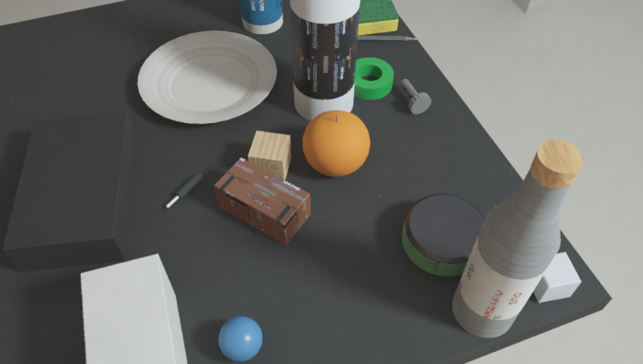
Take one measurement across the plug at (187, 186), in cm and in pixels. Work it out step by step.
Real size ≈ 5.4 cm
Edges: (166, 207), (201, 174)
Apparent size = sqrt((201 - 166)^2 + (207 - 174)^2) = 48 px
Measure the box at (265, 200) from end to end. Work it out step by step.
Real size ≈ 9.9 cm
Edges: (223, 176), (303, 222)
Apparent size = sqrt((303 - 223)^2 + (222 - 176)^2) = 92 px
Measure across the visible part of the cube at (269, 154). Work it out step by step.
Real size ≈ 4.5 cm
Edges: (265, 170), (277, 133)
Apparent size = sqrt((277 - 265)^2 + (170 - 133)^2) = 39 px
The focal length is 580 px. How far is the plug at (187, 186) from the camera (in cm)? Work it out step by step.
Distance = focal length * real size / apparent size = 580 * 5.4 / 48 = 65.2 cm
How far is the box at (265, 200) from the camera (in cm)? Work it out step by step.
Distance = focal length * real size / apparent size = 580 * 9.9 / 92 = 62.4 cm
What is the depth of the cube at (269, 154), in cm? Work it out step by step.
Distance = focal length * real size / apparent size = 580 * 4.5 / 39 = 66.9 cm
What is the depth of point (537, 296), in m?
0.57
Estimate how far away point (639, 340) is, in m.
1.53
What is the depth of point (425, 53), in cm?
80.7
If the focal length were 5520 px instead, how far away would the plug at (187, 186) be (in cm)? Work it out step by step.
Distance = focal length * real size / apparent size = 5520 * 5.4 / 48 = 621.0 cm
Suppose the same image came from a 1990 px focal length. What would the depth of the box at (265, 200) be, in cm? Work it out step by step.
Distance = focal length * real size / apparent size = 1990 * 9.9 / 92 = 214.1 cm
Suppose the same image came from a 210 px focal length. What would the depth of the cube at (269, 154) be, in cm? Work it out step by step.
Distance = focal length * real size / apparent size = 210 * 4.5 / 39 = 24.2 cm
